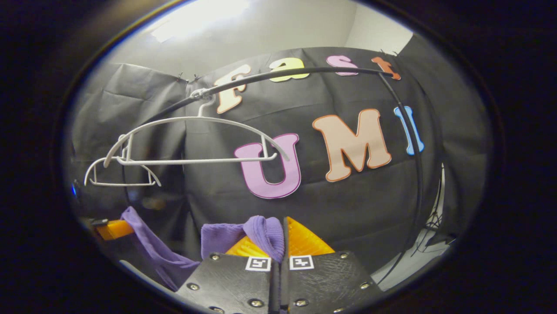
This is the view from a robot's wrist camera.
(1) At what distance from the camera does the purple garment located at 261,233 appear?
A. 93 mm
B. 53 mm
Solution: A. 93 mm
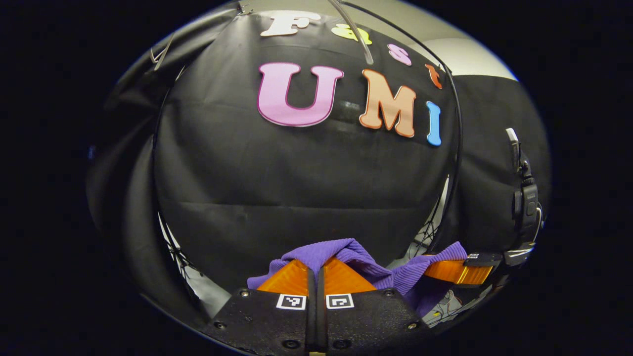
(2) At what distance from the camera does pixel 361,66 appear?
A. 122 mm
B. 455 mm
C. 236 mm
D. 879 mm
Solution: B. 455 mm
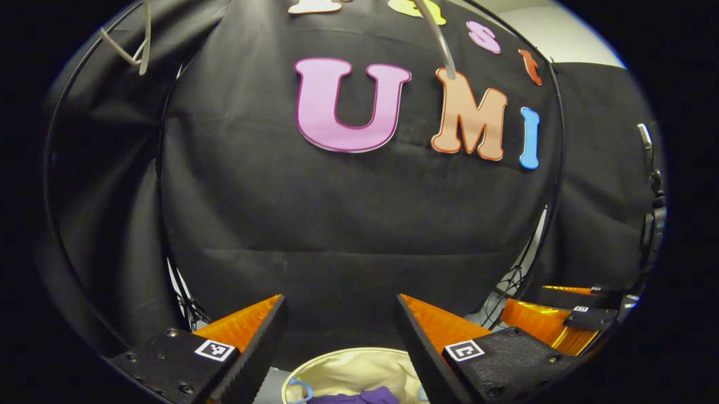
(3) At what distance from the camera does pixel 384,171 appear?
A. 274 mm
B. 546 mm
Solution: B. 546 mm
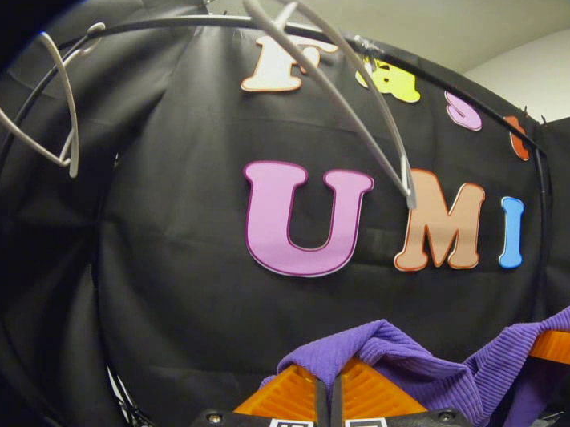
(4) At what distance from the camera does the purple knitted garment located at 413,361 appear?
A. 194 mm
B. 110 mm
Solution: B. 110 mm
